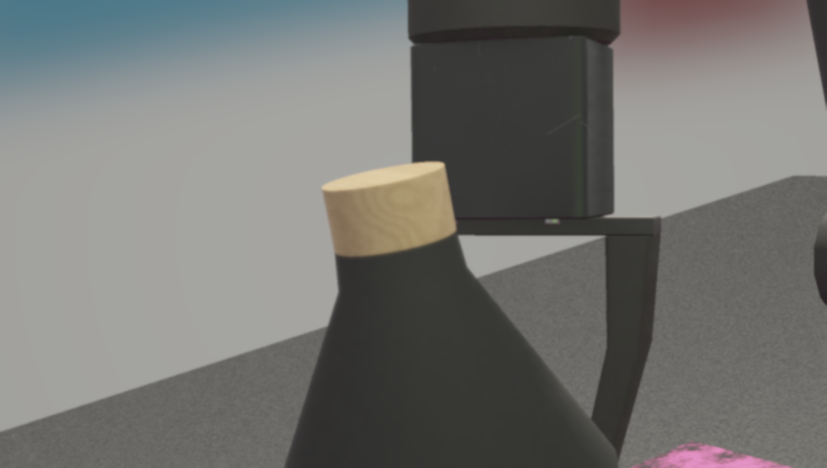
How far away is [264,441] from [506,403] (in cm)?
364.5

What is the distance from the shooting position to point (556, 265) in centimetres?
543.3

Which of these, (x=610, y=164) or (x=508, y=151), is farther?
(x=610, y=164)

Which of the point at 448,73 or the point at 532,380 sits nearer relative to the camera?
the point at 532,380

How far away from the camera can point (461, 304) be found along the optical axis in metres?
0.32

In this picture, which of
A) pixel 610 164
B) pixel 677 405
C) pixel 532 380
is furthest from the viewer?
pixel 677 405

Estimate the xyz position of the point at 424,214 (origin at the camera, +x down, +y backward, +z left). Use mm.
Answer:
(-4, -316, -3)

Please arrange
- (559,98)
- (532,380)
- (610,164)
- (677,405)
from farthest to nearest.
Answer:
(677,405), (610,164), (559,98), (532,380)

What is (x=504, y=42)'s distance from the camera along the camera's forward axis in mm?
429

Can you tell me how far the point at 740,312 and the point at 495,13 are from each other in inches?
157.12

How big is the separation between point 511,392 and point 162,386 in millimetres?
4521

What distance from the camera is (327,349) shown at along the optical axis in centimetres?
32.6

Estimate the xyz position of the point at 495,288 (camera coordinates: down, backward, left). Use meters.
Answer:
(0.209, -5.244, -0.317)

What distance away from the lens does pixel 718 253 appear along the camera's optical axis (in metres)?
5.12

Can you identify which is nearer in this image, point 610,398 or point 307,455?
point 307,455

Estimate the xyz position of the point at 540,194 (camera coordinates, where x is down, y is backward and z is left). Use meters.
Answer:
(-0.012, -0.427, -0.040)

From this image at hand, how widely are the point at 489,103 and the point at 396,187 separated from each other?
0.13m

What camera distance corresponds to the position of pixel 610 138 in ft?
1.50

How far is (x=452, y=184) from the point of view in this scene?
1.433 feet

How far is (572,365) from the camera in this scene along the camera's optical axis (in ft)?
13.29

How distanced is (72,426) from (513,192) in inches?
165.56

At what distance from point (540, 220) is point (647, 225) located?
0.114ft

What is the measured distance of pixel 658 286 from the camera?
4.79 metres
